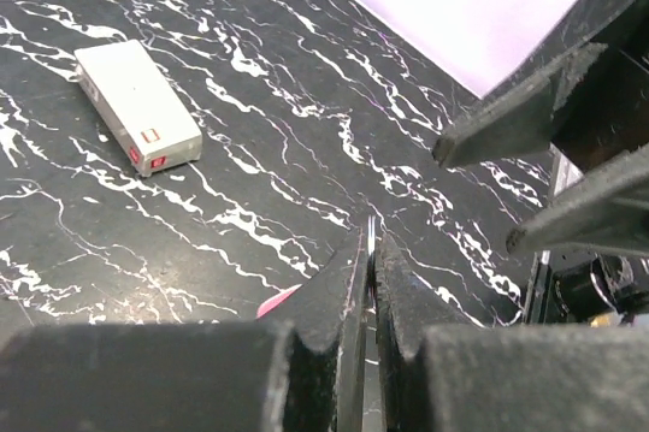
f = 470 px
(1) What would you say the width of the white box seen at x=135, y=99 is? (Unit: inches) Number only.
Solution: 2.3
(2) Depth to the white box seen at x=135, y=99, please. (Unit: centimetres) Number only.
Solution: 38.8
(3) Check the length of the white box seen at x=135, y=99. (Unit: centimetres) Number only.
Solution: 11.9
